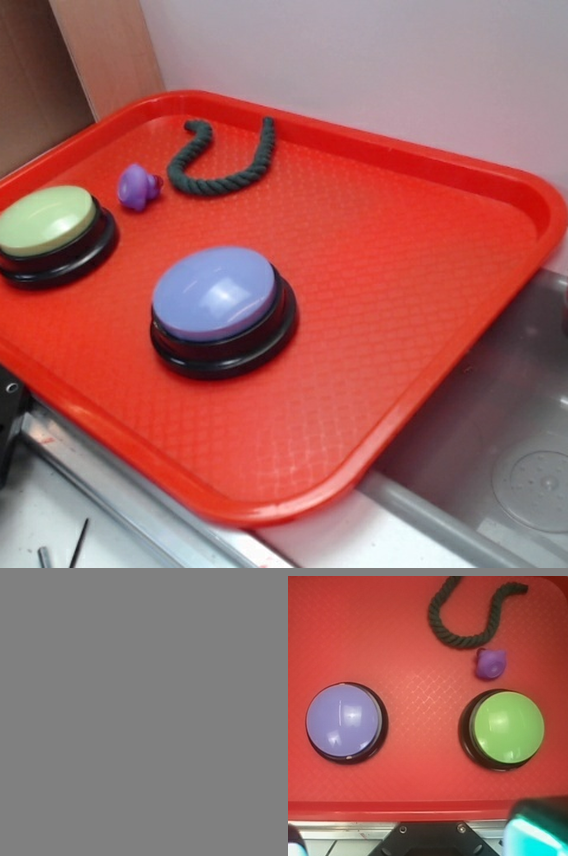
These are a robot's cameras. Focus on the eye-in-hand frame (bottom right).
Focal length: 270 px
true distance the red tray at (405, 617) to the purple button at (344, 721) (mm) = 142
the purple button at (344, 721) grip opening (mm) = 77
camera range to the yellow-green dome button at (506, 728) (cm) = 26.5
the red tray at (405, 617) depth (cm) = 30.7
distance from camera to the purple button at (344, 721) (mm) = 268
